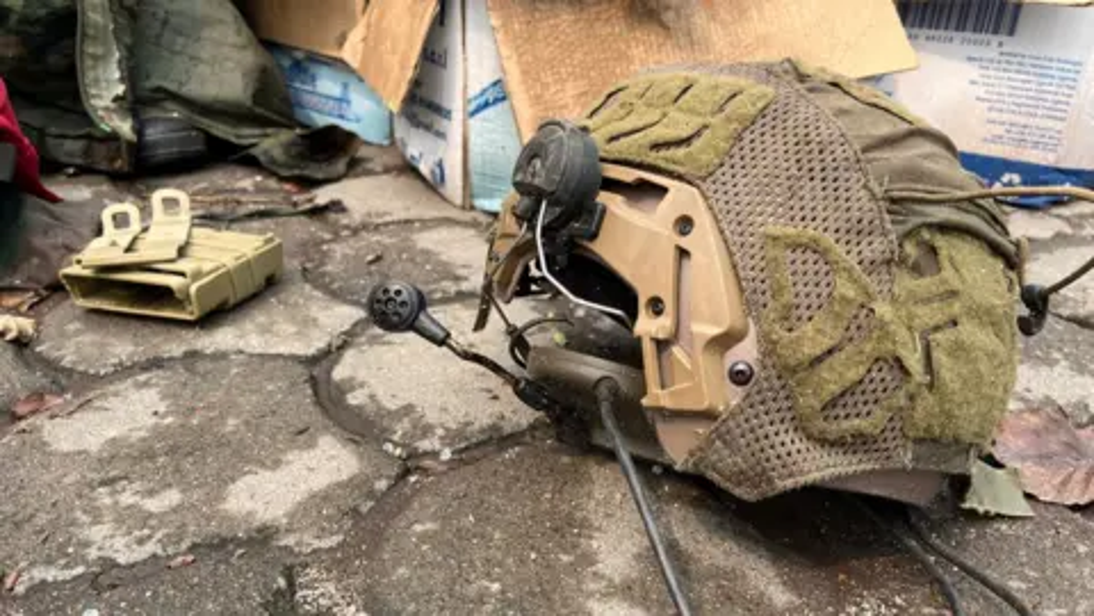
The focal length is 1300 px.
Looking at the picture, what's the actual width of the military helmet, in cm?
Roughly 20.9 centimetres.

